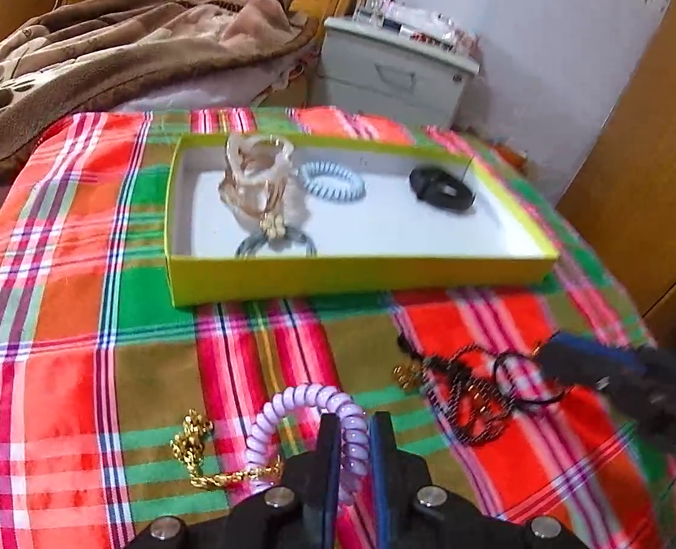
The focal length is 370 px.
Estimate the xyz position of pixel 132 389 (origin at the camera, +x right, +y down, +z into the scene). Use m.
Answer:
(-0.096, 0.050, 0.147)

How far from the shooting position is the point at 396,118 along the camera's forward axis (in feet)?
3.081

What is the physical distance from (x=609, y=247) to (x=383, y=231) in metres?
1.067

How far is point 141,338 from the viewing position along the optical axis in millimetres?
166

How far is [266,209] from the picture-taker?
24.1 cm

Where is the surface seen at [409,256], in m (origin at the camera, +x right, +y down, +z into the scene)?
(0.040, -0.011, 0.208)

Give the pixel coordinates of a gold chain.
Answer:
(190, 448)

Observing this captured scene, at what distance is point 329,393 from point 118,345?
111 mm

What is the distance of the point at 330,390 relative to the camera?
131mm

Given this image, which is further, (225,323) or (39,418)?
(225,323)

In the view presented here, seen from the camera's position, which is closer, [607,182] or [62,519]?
[62,519]

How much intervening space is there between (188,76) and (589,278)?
2.050 ft

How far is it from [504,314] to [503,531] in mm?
208

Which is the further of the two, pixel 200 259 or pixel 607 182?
pixel 607 182

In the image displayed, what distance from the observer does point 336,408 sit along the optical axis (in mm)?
128

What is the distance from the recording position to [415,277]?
0.225 m

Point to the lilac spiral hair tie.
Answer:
(297,431)

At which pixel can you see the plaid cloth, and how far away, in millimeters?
[55,395], 131 millimeters

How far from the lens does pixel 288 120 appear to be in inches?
15.03

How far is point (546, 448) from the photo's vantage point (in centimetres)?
17.3
